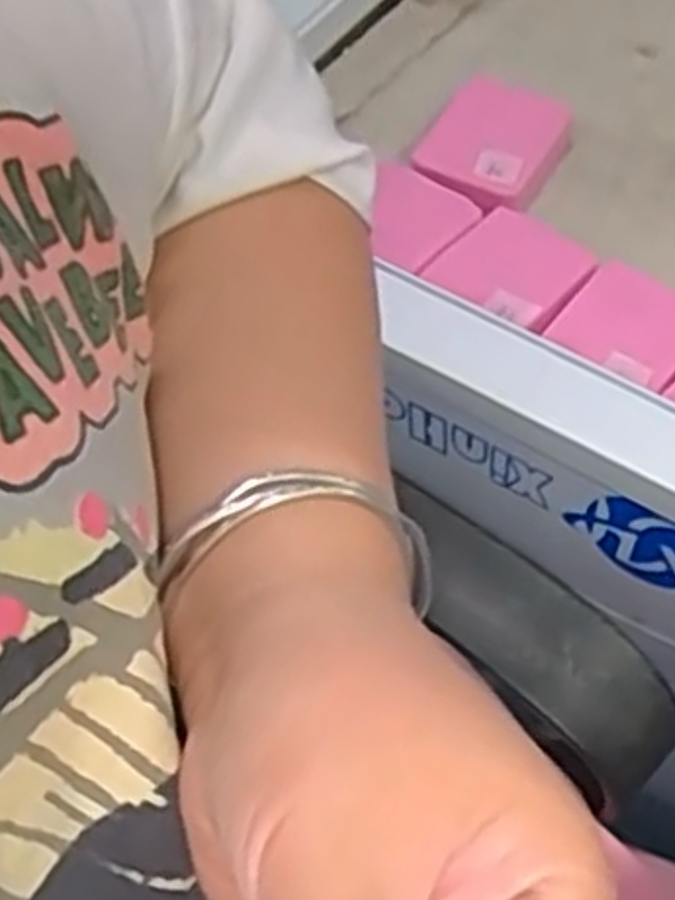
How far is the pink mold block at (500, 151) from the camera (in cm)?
56.4
